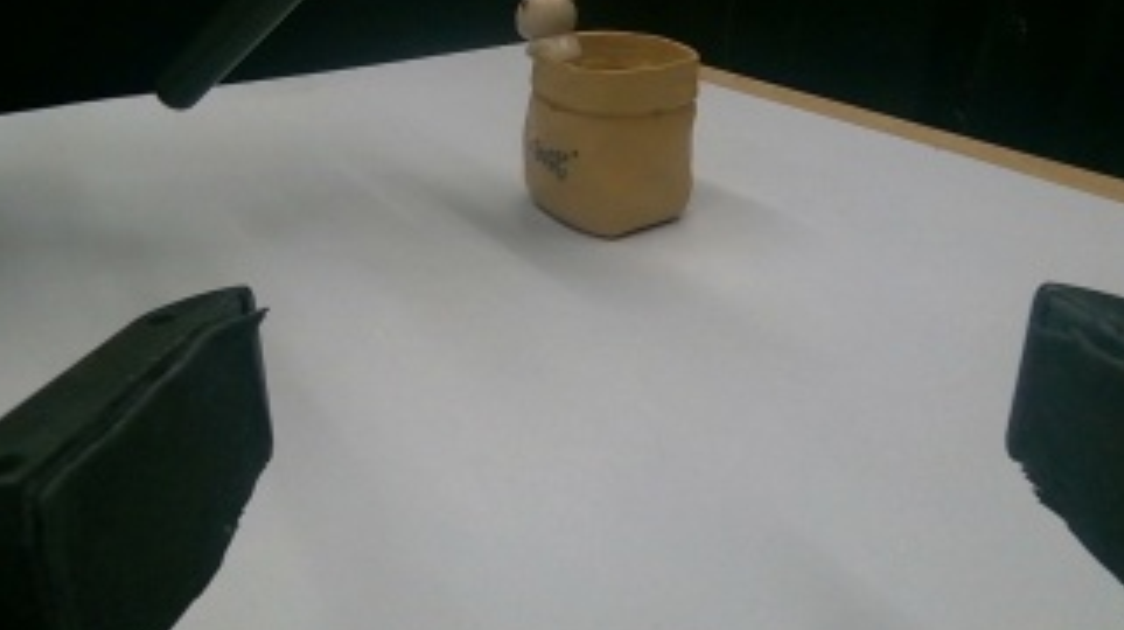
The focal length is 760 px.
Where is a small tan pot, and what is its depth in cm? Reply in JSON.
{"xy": [611, 113], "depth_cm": 31.7}
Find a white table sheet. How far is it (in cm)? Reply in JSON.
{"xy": [642, 467], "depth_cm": 21.4}
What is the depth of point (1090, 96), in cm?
123.1
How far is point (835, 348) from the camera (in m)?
0.268
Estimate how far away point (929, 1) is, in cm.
128.9
